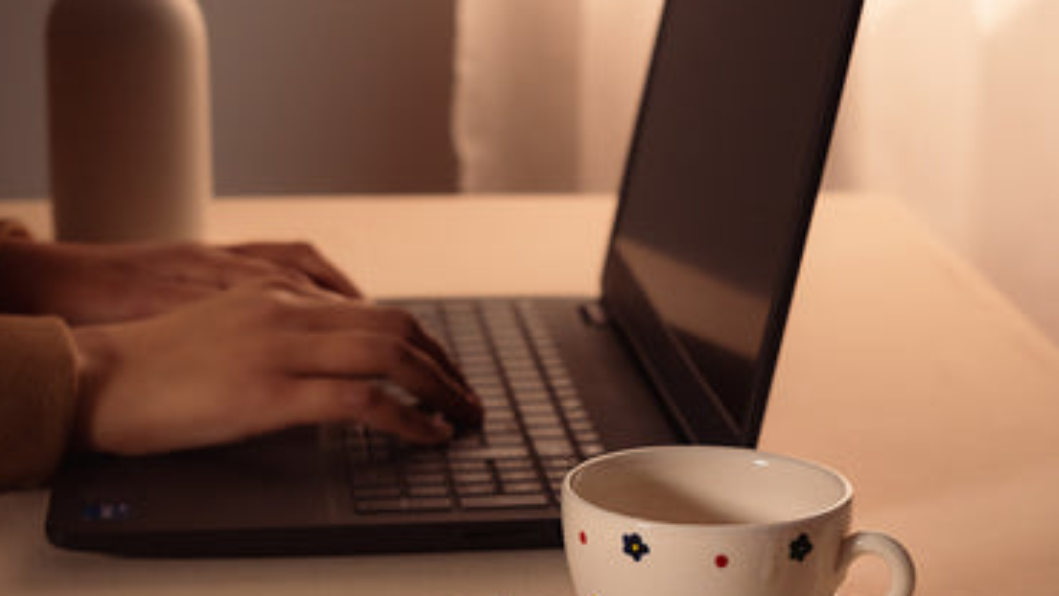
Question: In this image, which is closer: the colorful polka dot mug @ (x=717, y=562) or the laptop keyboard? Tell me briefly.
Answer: Closer: the colorful polka dot mug

